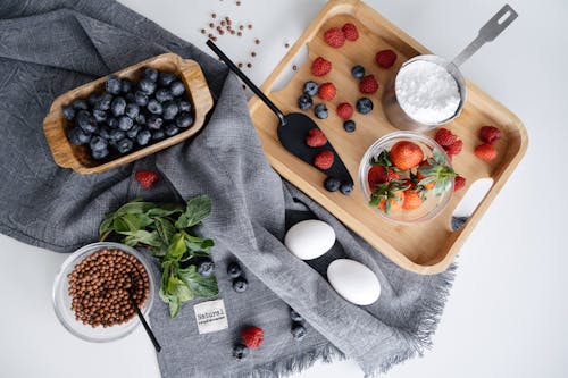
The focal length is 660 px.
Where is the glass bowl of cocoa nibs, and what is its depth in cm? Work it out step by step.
Location: (102, 291)
Edge pixels: (64, 326), (142, 255)
Span in the image = sqrt((142 - 64)^2 + (326 - 255)^2) = 105 px
True span ≈ 10.2 cm
Depth = focal length * true span / span in the image = 660 * 10.2 / 105 = 64.1 cm
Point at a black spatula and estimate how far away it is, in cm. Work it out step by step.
Location: (294, 129)
Edge pixels: (207, 41), (351, 189)
Span in the image = sqrt((351 - 207)^2 + (189 - 41)^2) = 206 px
True span ≈ 21.7 cm
Depth = focal length * true span / span in the image = 660 * 21.7 / 206 = 69.5 cm
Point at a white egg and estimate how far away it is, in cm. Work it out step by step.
Location: (353, 282)
Edge pixels: (330, 265), (377, 297)
Span in the image = sqrt((377 - 330)^2 + (297 - 265)^2) = 57 px
True span ≈ 6.0 cm
Depth = focal length * true span / span in the image = 660 * 6.0 / 57 = 69.5 cm
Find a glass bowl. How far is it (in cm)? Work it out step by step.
Location: (66, 299)
Edge pixels: (78, 336), (117, 243)
Span in the image = sqrt((117 - 78)^2 + (336 - 243)^2) = 101 px
True span ≈ 9.9 cm
Depth = focal length * true span / span in the image = 660 * 9.9 / 101 = 64.7 cm
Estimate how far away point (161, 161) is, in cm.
66.7
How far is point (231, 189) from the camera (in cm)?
65.9
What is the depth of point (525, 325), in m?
0.763
